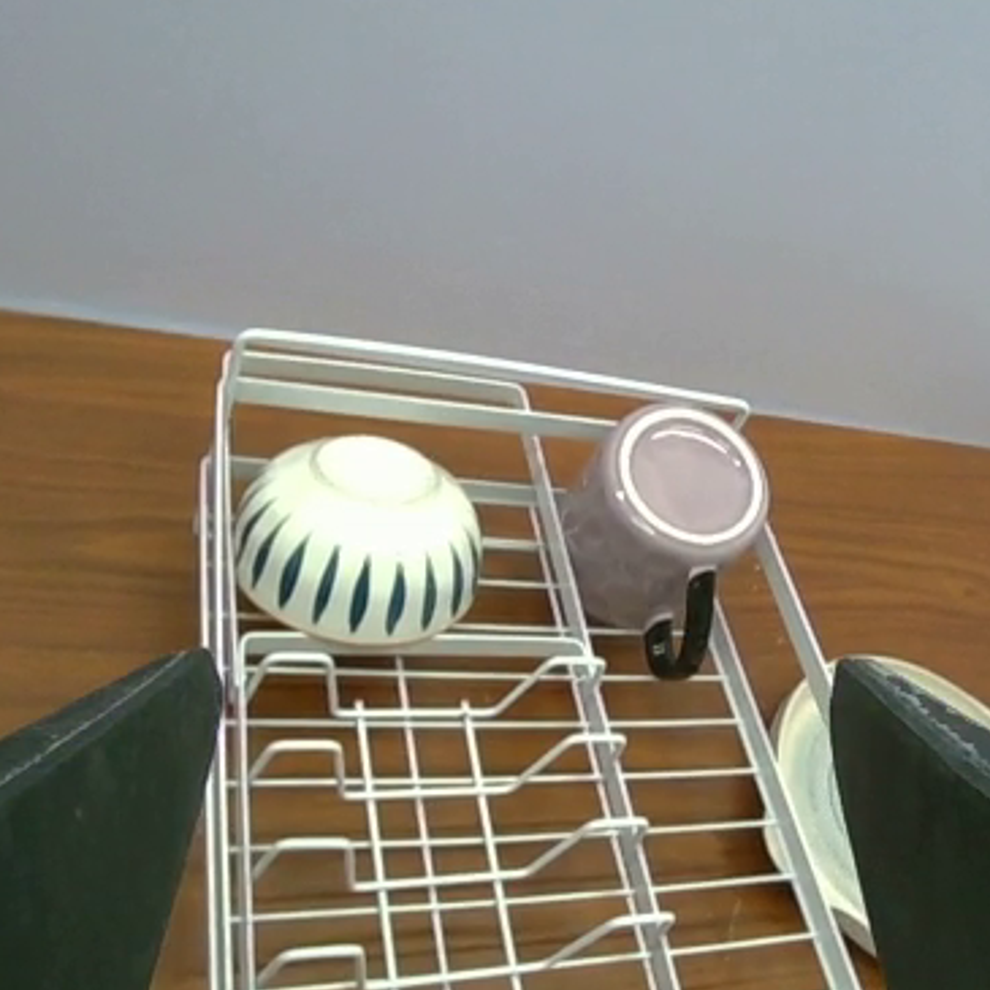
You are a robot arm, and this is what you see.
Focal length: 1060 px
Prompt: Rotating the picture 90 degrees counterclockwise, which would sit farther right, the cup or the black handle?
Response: The black handle

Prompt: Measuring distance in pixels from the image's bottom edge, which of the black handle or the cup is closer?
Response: The black handle

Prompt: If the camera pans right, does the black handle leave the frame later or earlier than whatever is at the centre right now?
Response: Later

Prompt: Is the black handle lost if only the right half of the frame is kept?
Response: No

